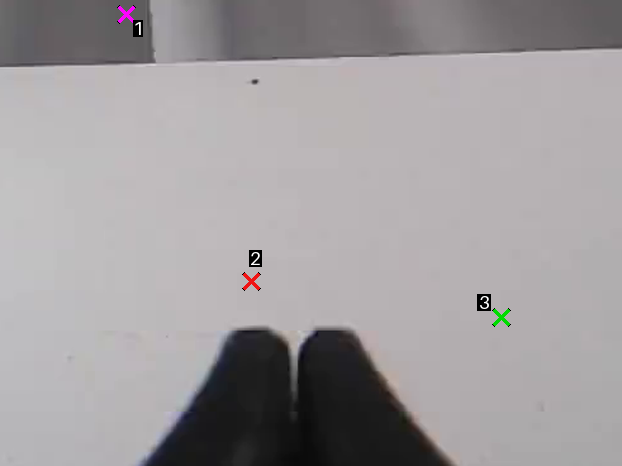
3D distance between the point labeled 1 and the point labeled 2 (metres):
1.029
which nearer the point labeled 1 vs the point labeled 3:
point labeled 3
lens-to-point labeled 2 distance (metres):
0.491
